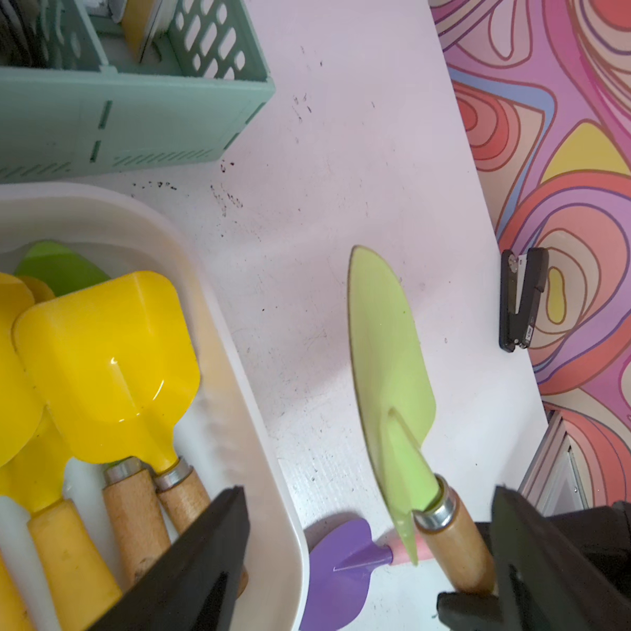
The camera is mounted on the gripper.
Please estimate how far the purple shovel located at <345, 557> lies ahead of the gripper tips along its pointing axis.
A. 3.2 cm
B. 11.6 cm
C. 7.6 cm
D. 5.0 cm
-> B
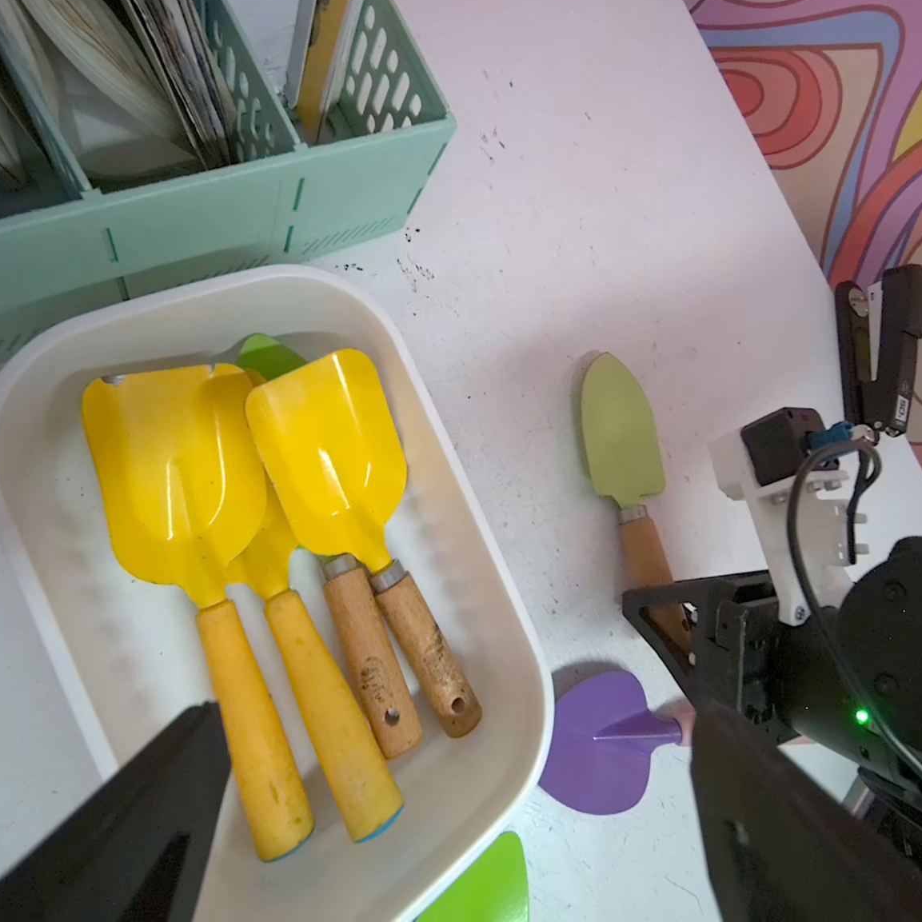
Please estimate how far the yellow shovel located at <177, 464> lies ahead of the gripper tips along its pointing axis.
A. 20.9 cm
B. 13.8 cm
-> B
